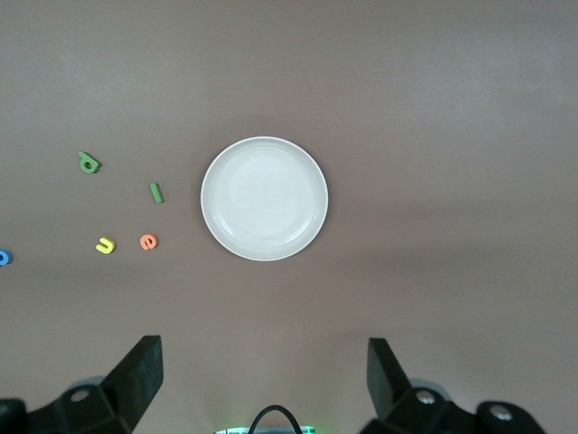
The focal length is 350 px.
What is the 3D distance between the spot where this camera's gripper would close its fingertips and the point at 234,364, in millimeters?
533

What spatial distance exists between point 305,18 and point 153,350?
0.51 m

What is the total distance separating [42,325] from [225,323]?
320mm

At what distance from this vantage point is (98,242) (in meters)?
0.58

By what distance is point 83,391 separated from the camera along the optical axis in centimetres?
10.8

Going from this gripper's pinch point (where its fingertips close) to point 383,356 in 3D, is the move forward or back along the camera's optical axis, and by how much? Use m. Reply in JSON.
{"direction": "back", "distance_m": 0.035}

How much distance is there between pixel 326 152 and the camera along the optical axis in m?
0.56

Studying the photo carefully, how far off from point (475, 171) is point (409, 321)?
0.942 feet

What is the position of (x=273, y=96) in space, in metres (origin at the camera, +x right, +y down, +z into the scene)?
(-0.028, -0.187, 0.536)

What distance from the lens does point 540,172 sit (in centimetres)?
58.2

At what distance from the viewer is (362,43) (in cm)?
52.3

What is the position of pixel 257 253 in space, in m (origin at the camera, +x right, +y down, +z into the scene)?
(-0.055, 0.058, 0.578)

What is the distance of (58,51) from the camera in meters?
0.51

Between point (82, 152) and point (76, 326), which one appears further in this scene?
point (76, 326)

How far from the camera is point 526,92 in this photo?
0.55 metres

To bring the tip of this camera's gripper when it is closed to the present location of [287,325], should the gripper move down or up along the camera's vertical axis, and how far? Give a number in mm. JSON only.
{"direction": "down", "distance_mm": 134}

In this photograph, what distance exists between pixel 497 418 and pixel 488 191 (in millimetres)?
574

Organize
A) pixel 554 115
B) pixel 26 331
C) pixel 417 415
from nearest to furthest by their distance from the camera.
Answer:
pixel 417 415 → pixel 554 115 → pixel 26 331

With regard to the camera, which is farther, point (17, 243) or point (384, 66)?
point (17, 243)

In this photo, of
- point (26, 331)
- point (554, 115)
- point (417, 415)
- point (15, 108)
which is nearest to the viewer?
point (417, 415)

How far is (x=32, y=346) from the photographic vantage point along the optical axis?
2.030ft

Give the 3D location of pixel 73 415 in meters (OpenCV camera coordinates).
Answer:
(-0.061, 0.055, 0.097)

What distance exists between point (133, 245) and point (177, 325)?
162 mm

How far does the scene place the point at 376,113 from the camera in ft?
1.80

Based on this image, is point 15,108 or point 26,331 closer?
point 15,108

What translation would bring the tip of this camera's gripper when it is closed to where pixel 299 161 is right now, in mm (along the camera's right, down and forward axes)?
(24, -150, 388)

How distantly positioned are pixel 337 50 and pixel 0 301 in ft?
2.29
